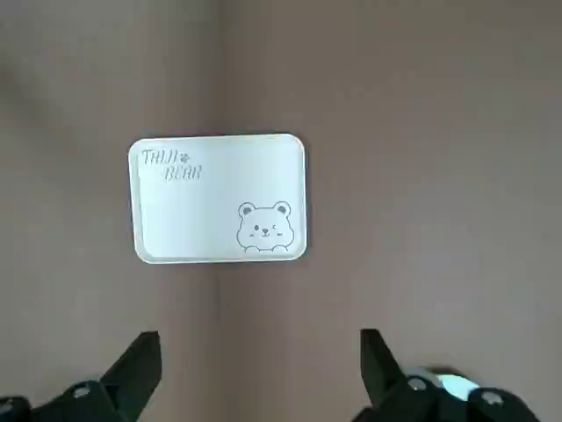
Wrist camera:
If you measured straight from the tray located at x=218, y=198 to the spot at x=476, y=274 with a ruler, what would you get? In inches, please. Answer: 19.1 inches.
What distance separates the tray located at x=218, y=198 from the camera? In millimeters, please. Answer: 606 millimeters.
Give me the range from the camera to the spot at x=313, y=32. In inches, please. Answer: 22.9 inches.
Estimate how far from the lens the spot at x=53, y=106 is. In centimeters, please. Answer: 60.1 centimeters.
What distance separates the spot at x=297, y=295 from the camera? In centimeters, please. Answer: 62.1 centimeters.
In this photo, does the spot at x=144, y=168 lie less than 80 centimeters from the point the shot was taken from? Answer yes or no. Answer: Yes.
